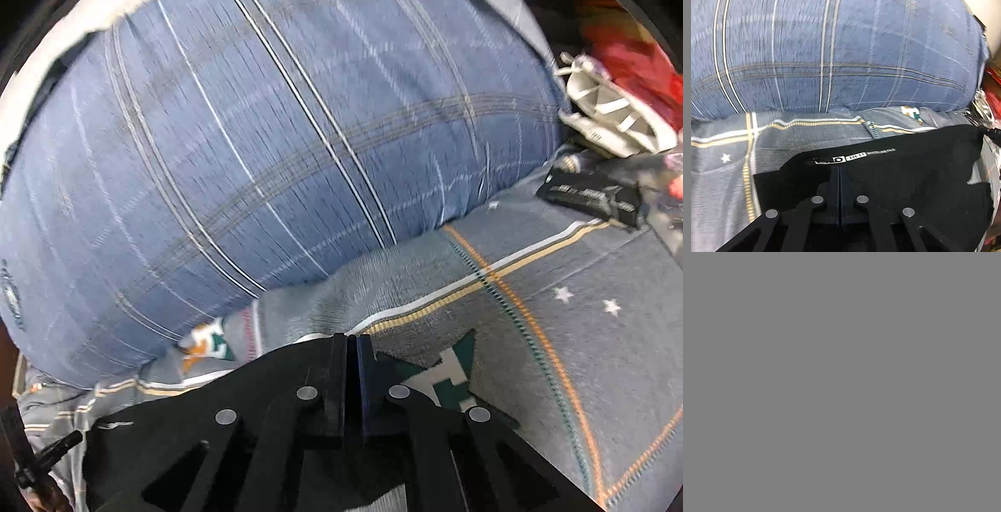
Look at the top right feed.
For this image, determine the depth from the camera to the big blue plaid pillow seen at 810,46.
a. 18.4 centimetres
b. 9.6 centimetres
a

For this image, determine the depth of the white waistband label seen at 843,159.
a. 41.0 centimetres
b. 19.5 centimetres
b

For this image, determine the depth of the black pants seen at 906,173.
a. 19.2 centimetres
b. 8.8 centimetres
a

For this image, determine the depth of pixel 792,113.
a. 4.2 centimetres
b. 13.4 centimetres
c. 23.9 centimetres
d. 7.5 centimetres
c

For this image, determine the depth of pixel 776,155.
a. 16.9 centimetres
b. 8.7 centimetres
a

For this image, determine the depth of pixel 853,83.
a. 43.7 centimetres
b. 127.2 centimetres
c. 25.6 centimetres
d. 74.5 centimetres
c

